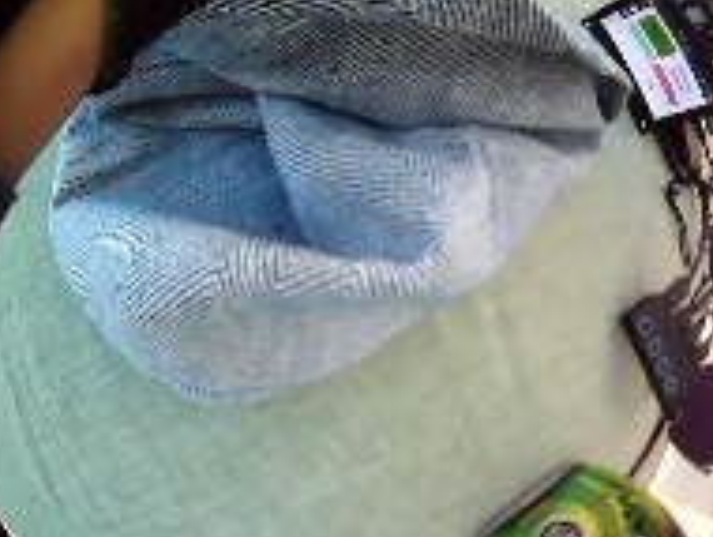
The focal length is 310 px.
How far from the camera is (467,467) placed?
0.132 metres

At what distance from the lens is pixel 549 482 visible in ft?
0.475

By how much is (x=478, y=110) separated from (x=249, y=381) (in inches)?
4.50

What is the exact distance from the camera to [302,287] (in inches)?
2.44

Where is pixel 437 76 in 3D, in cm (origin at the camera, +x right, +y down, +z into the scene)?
(2.2, -5.8, 7.9)

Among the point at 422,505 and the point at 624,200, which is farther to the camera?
the point at 624,200

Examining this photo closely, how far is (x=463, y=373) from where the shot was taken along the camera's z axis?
0.135 metres

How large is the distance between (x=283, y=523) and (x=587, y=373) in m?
0.204

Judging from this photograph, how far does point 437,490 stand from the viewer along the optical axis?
0.128 metres

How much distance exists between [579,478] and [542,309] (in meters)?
0.133

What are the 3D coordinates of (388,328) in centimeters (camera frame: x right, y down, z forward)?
(1.1, 2.1, 10.4)

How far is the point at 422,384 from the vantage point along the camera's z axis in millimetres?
131

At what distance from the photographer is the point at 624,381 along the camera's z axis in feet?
0.545

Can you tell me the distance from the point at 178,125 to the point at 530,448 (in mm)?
241

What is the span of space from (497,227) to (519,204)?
0.052ft

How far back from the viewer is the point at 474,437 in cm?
13.4

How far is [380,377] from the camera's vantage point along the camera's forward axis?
127 millimetres

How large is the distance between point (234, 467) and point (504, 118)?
0.576ft

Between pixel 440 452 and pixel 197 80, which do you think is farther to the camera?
pixel 440 452

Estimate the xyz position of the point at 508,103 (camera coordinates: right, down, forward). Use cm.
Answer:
(4.8, -5.7, 8.6)

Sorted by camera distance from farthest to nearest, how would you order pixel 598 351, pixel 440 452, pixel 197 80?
pixel 598 351 > pixel 440 452 > pixel 197 80

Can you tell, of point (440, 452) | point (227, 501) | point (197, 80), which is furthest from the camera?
point (440, 452)
